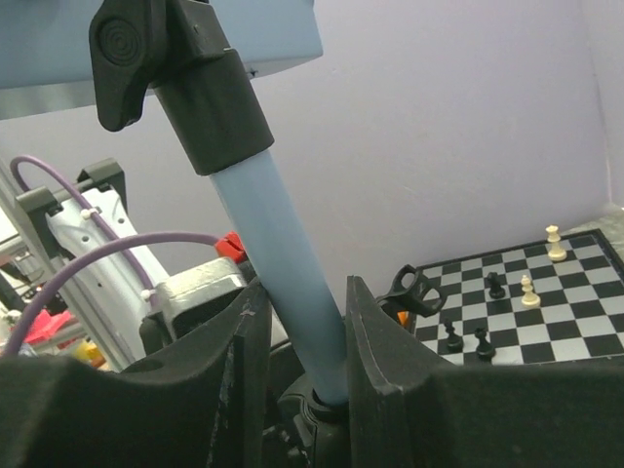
Question: Distance of the surface at 481,175 from camera < 40 cm? (yes/no)
Answer: No.

Question: If you measured straight from the surface at 131,103 to the surface at 111,326 with a ruler, what would you get?
Answer: Roughly 77.5 cm.

Question: Let me check the distance from the surface at 135,198 to the surface at 605,133.
Answer: Roughly 86.0 cm.

